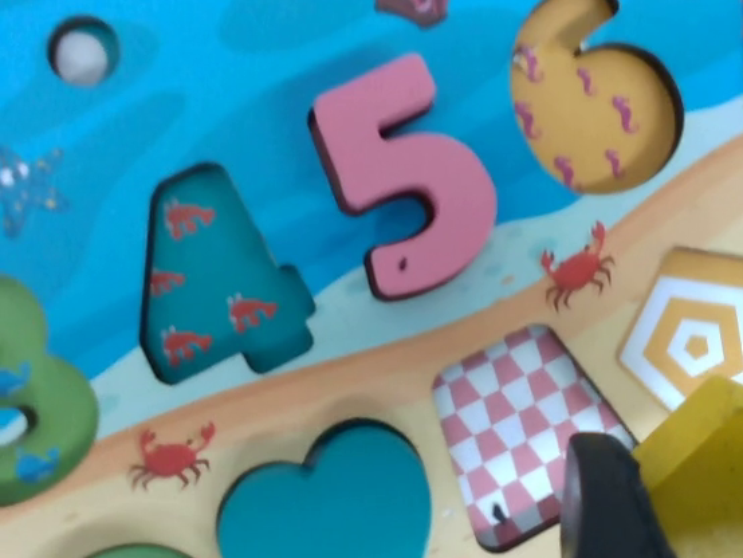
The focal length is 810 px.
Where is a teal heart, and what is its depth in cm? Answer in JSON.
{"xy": [329, 533], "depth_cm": 13.9}
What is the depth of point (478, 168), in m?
0.14
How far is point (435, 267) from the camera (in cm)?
14.1
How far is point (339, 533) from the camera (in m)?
0.14
